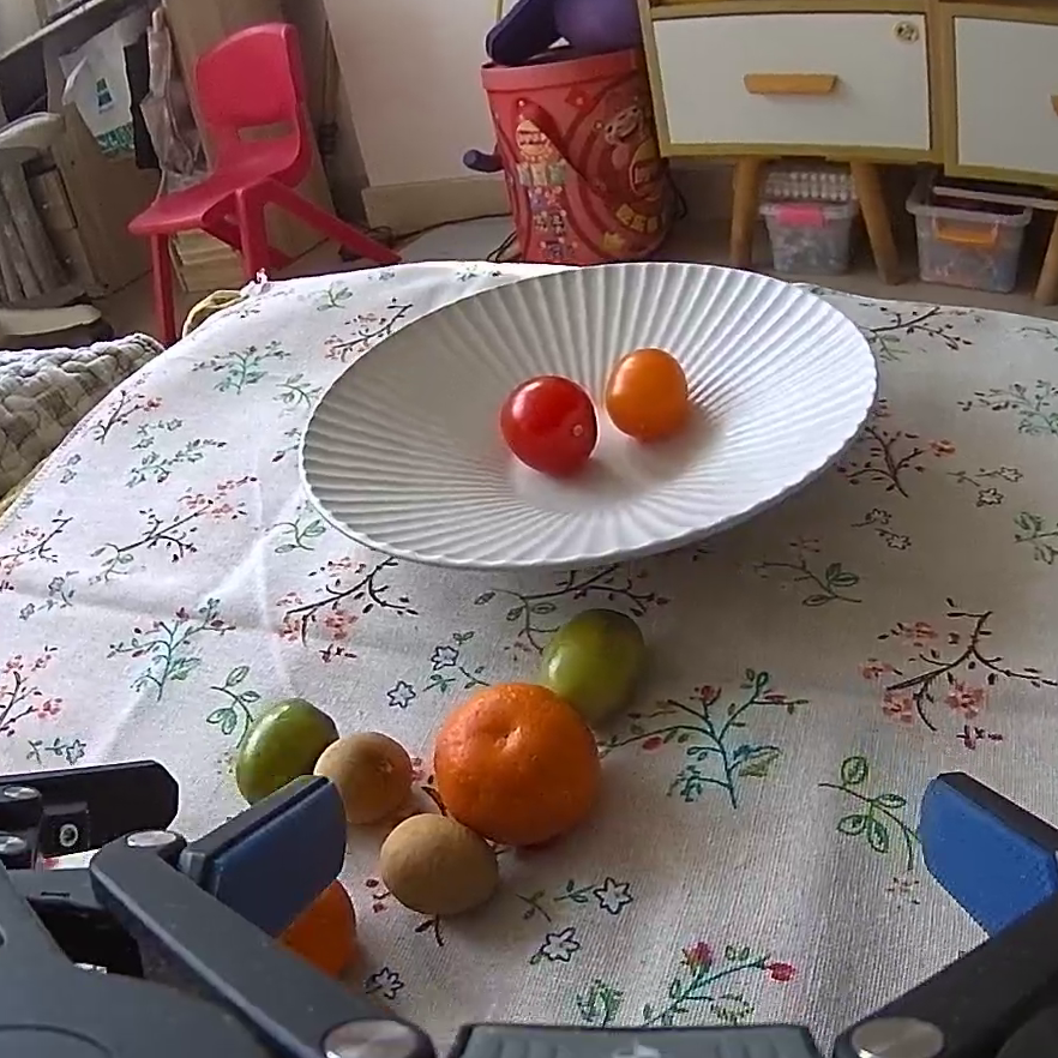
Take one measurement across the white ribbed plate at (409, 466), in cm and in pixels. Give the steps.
Actual span ≈ 20.3 cm
Edge pixels: (303, 462), (875, 367)
Span in the image = √((875 - 303)² + (462 - 367)²) = 580 px
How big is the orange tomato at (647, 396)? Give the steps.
Actual span ≈ 3.6 cm
Edge pixels: (647, 348), (647, 440)
Span in the image = 440 - 348 = 92 px
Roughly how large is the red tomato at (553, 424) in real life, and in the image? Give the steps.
Actual span ≈ 3.6 cm
Edge pixels: (506, 401), (594, 445)
Span in the image = √((594 - 506)² + (445 - 401)²) = 98 px
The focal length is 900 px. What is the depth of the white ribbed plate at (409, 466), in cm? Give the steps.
Depth = focal length · actual span / span in the image = 900 · 20.3 / 580 = 31.5 cm
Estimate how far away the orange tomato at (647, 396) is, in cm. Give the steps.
Depth = focal length · actual span / span in the image = 900 · 3.6 / 92 = 35.2 cm
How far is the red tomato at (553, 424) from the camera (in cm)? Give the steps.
Depth = focal length · actual span / span in the image = 900 · 3.6 / 98 = 33.1 cm
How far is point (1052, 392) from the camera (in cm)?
35.2
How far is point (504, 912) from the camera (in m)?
0.205
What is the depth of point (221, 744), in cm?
25.7
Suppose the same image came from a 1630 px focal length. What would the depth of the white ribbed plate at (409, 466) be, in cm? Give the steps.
Depth = focal length · actual span / span in the image = 1630 · 20.3 / 580 = 57.0 cm
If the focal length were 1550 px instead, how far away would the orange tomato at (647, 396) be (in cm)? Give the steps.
Depth = focal length · actual span / span in the image = 1550 · 3.6 / 92 = 60.7 cm
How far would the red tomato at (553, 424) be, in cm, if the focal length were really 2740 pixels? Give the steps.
Depth = focal length · actual span / span in the image = 2740 · 3.6 / 98 = 100.7 cm
